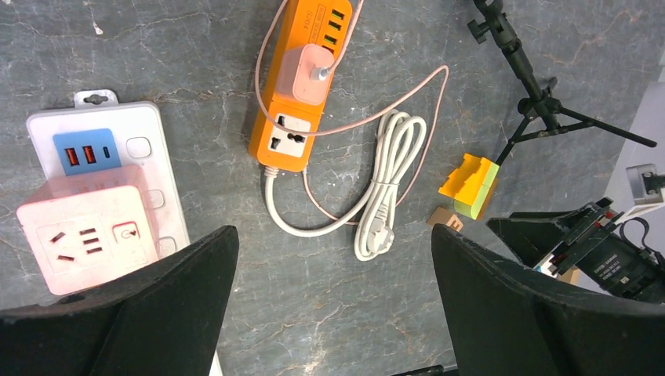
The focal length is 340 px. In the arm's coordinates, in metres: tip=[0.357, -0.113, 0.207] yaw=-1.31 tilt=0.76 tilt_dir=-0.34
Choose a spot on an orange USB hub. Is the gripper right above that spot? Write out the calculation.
Orange USB hub: pixel (314, 23)
Going straight down, the gripper lands at: (234, 158)
Offset right in the image ≈ 0.068 m
Offset up in the image ≈ 0.114 m
Image right, in the arm's axes = (cos(yaw), sin(yaw)) = (cos(-1.31), sin(-1.31)) = (0.258, -0.966)
Image up, in the arm's axes = (-sin(yaw), cos(yaw)) = (0.966, 0.258)
Move = offset right × image right + offset up × image up = 0.068 × (0.258, -0.966) + 0.114 × (0.966, 0.258) = (0.128, -0.036) m
Goal = tip + move = (0.357, -0.113) + (0.128, -0.036) = (0.485, -0.149) m
Distance to move = √(0.128² + (-0.036)²) = 0.133 m
Lined up (within 0.02 m)? 0.133 ≥ 0.02, so no
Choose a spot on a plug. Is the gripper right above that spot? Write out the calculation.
Plug: pixel (310, 58)
Going straight down, the gripper lands at: (234, 158)
Offset right in the image ≈ 0.045 m
Offset up in the image ≈ 0.083 m
Image right, in the arm's axes = (cos(yaw), sin(yaw)) = (cos(-1.31), sin(-1.31)) = (0.258, -0.966)
Image up, in the arm's axes = (-sin(yaw), cos(yaw)) = (0.966, 0.258)
Move = offset right × image right + offset up × image up = 0.045 × (0.258, -0.966) + 0.083 × (0.966, 0.258) = (0.092, -0.022) m
Goal = tip + move = (0.357, -0.113) + (0.092, -0.022) = (0.449, -0.135) m
Distance to move = √(0.092² + (-0.022)²) = 0.095 m
Lined up (within 0.02 m)? 0.095 ≥ 0.02, so no
